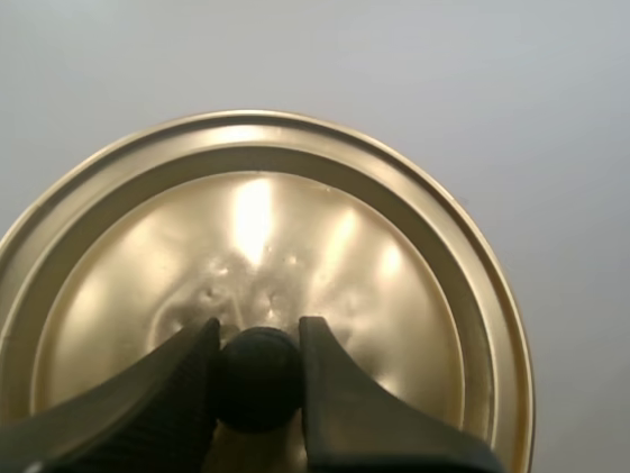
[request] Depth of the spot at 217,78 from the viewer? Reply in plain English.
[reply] Approximately 38.4cm.
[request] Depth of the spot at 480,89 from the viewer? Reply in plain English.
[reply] Approximately 40.2cm.
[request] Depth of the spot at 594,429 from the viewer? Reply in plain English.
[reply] Approximately 43.5cm.
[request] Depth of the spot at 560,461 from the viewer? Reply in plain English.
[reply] Approximately 43.4cm.
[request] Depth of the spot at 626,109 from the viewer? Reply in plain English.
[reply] Approximately 41.5cm.
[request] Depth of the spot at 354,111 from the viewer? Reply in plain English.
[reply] Approximately 39.4cm.
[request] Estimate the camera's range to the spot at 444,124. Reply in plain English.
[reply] The camera is 40.3cm from the spot at 444,124.
